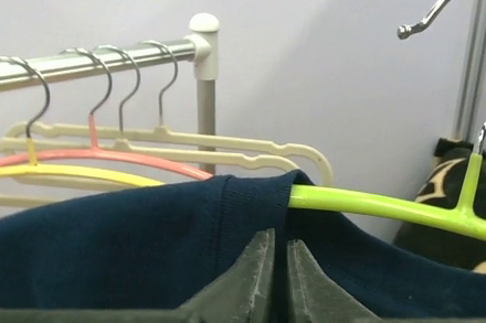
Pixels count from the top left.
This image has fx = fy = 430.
Input: If the gripper moves 400 mm forward, will its fingertips overshoot the shiny chrome hook at (x=18, y=61)? Yes or no?
Output: yes
Input: Compared to the t-shirt at (x=140, y=248), is the shiny chrome hook at (x=18, y=61) more to the left or to the right in this photo?
Output: left
Input: If the t-shirt at (x=140, y=248) were slid to the shiny chrome hook at (x=18, y=61), which way would it move in the image, down or up?
Output: up
